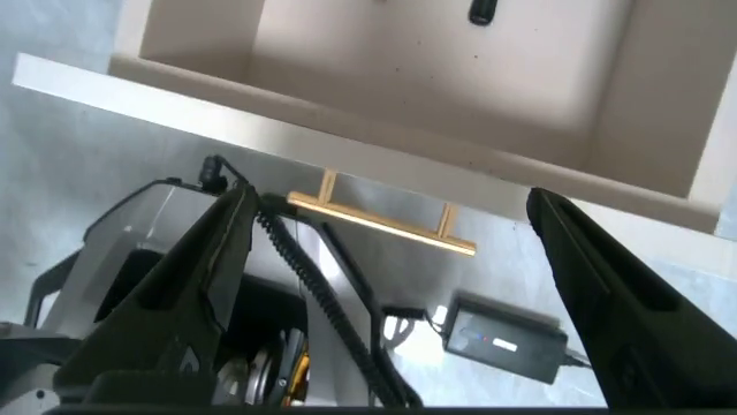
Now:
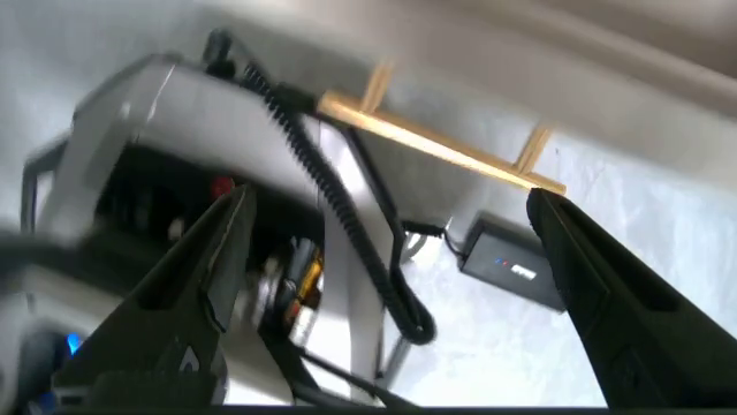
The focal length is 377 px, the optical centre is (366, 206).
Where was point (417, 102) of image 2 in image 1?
[385, 198]
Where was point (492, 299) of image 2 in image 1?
[482, 378]
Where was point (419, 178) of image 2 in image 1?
[395, 264]
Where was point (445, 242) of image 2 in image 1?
[428, 324]
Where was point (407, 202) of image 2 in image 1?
[386, 288]
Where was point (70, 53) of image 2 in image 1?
[84, 186]
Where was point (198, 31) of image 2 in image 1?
[195, 158]
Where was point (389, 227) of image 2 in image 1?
[365, 307]
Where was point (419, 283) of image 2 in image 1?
[408, 368]
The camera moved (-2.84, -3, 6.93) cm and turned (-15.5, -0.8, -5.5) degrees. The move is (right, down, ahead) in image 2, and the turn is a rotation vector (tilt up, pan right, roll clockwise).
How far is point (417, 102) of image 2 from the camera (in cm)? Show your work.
Same point in image 1: (385, 198)
Lens distortion: small
With the camera's turn undone = (385, 198) rotated by (15.5, 0.8, 5.5) degrees = (397, 95)
Parallax in x = 397 − 417 = -20 px
Pixels from centre = 397 − 366 = 31 px
Depth = (focal length × move right − pixels from centre × move ahead) ÷ parallax = (377 × (-2.84) − 31 × 6.93) ÷ (-20) = (-1070.68 − 214.83) ÷ (-20) = -1285.51 ÷ (-20) = 64.3 cm
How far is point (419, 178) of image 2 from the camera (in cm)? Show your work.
Same point in image 1: (395, 264)
Lens distortion: small
With the camera's turn undone = (395, 264) rotated by (15.5, 0.8, 5.5) degrees = (399, 164)
Parallax in x = 399 − 419 = -20 px
Pixels from centre = 399 − 366 = 33 px
Depth = (focal length × move right − pixels from centre × move ahead) ÷ parallax = (377 × (-2.84) − 33 × 6.93) ÷ (-20) = (-1070.68 − 228.69) ÷ (-20) = -1299.37 ÷ (-20) = 65.0 cm
